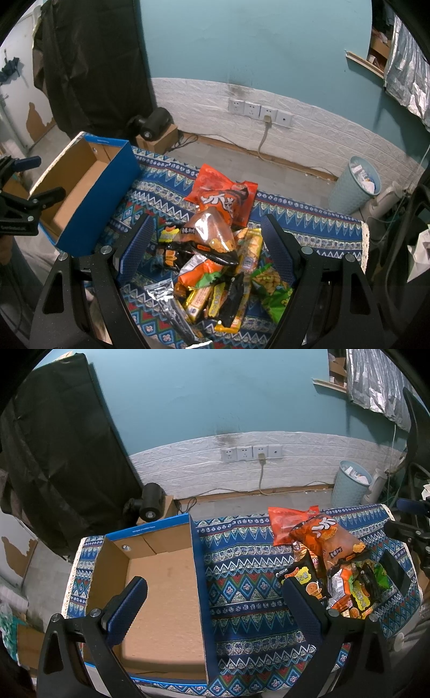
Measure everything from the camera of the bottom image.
camera to the blue zigzag cloth near (x=241, y=577) distance pls Answer: 32.1 cm.
Guess how far the small box near (x=169, y=506) is from the lens. Answer: 92.4 cm.
Quick sanity check: the open blue cardboard box near (x=161, y=591) more than 20 cm out from the camera? (yes/no) Answer: Yes.
